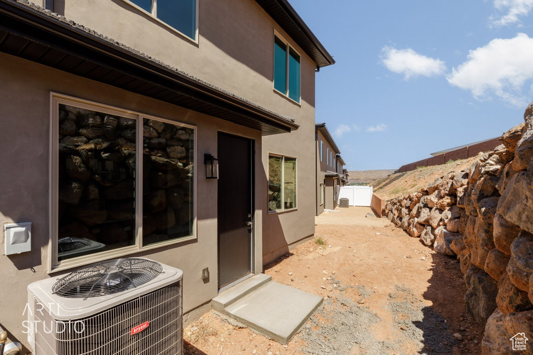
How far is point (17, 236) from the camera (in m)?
2.141
